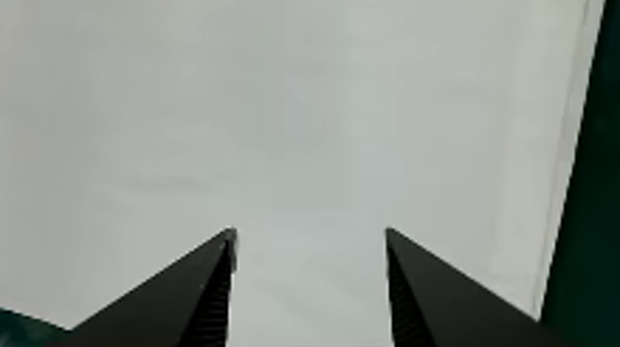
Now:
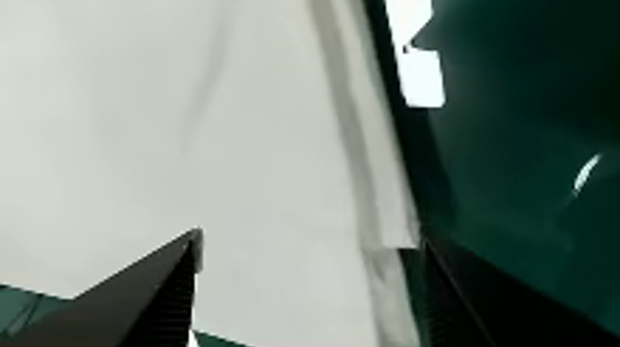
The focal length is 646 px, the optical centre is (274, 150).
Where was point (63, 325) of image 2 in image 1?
on the gripper
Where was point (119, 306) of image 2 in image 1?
on the gripper
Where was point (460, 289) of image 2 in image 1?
on the gripper
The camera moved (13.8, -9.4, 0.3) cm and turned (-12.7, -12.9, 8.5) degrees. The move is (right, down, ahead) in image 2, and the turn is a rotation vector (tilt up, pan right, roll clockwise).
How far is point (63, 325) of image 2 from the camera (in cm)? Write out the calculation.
In image 1: it moves with the camera, so can't triangulate
Depth: about 11.4 cm
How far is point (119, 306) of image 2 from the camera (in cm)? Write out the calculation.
In image 1: it moves with the camera, so can't triangulate
Depth: about 12.2 cm
